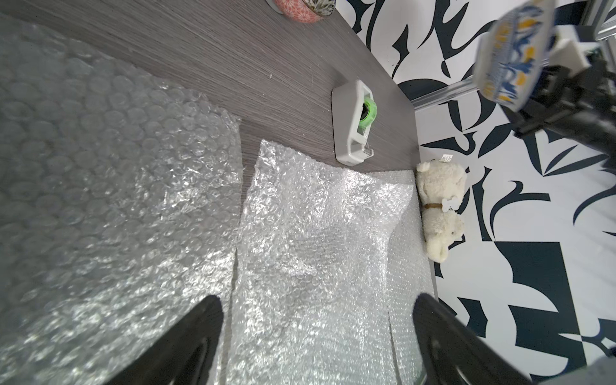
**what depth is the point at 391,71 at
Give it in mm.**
661 mm

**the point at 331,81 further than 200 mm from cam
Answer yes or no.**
Yes

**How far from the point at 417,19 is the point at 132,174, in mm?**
625 mm

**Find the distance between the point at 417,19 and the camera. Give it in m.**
0.501 m

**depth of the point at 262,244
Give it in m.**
0.212 m

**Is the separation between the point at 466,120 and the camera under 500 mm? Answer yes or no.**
No

